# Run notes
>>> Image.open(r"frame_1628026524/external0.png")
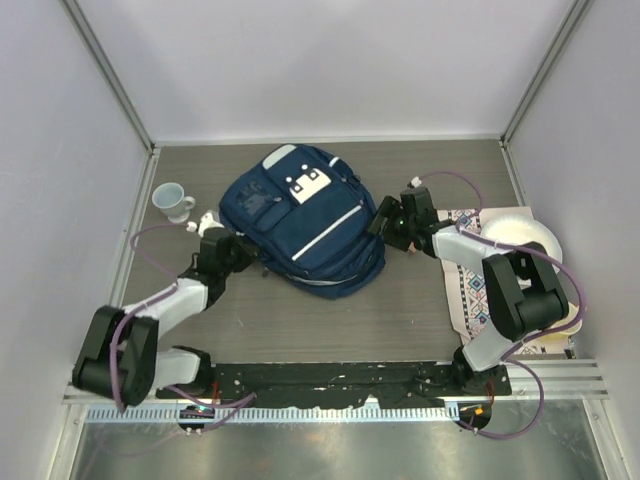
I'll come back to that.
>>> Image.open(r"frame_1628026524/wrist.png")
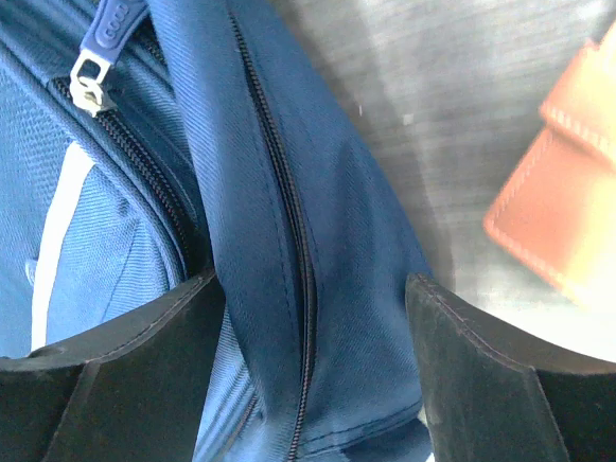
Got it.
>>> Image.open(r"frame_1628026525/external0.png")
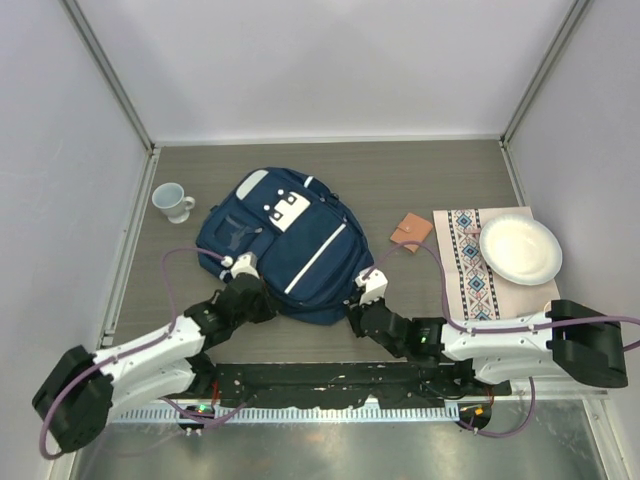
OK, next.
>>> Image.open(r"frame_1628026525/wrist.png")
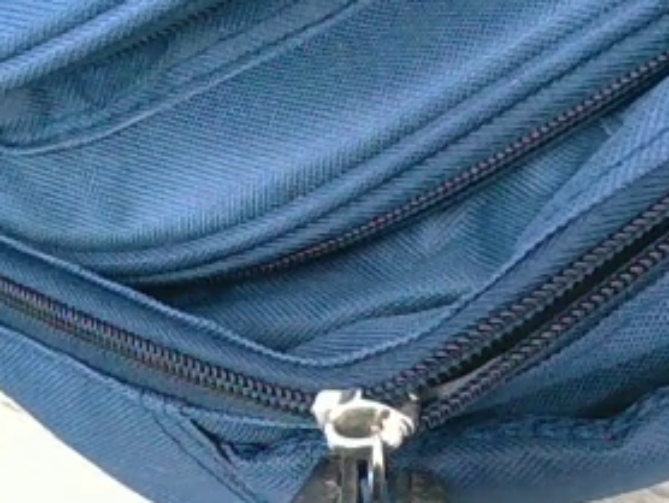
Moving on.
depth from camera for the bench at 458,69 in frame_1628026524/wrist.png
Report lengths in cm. 14.4
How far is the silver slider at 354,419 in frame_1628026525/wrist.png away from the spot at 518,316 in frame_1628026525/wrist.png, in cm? 2.6
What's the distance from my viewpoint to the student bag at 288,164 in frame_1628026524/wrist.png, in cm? 13.6
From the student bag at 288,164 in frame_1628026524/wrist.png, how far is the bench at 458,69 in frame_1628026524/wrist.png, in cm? 7.0
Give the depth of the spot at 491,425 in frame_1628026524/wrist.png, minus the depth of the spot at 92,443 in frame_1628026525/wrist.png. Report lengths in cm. -9.2
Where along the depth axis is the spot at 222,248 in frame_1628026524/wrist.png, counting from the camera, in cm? 12.2
